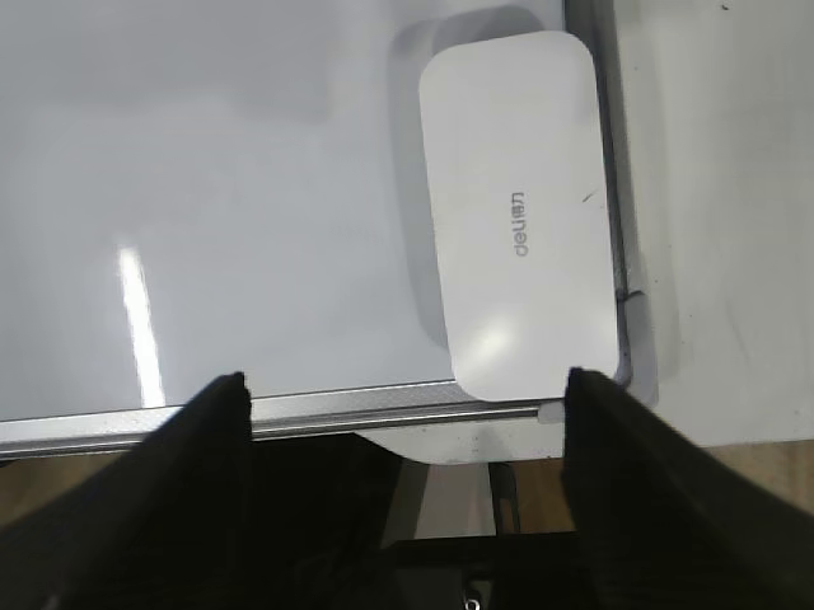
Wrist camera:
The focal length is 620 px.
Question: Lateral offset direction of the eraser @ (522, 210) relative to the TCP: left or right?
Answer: right

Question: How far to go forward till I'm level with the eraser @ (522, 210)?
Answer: 10.9 cm

